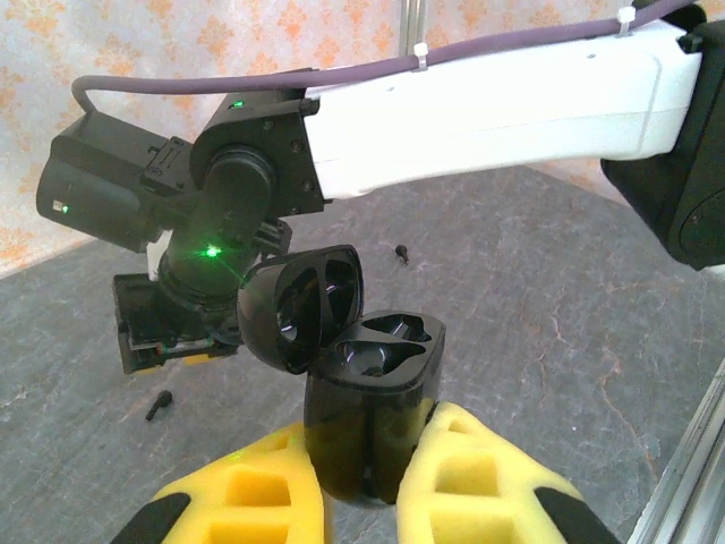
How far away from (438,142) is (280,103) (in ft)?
0.267

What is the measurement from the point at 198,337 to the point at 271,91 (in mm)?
189

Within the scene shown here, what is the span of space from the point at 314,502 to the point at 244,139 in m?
0.190

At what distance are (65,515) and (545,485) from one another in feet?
1.443

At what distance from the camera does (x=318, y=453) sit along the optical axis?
0.241 feet

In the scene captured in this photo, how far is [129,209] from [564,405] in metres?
0.422

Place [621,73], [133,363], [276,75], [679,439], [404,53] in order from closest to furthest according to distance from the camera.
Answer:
[621,73]
[276,75]
[133,363]
[679,439]
[404,53]

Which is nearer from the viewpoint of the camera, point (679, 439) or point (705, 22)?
point (705, 22)

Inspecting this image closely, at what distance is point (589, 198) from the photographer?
28.62 inches

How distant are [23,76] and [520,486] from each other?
667mm

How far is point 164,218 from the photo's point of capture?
266 millimetres

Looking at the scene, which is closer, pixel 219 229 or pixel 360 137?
pixel 360 137

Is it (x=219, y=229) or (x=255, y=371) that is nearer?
(x=219, y=229)

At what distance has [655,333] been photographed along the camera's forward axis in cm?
51.0

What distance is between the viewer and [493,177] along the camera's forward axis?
0.779 metres

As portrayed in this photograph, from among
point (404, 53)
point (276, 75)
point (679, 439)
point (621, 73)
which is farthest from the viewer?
point (404, 53)

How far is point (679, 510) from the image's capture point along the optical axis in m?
0.369

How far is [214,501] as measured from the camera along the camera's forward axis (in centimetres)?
6.2

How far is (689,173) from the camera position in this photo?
0.681 ft

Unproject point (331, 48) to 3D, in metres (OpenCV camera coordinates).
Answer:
(-0.047, -0.408, 0.804)

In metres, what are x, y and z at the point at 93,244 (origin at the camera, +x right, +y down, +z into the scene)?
(-0.380, -0.042, 0.638)

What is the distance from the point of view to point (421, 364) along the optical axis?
79 millimetres

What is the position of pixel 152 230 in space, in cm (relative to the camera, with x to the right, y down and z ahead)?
(-12.4, -2.6, 26.9)
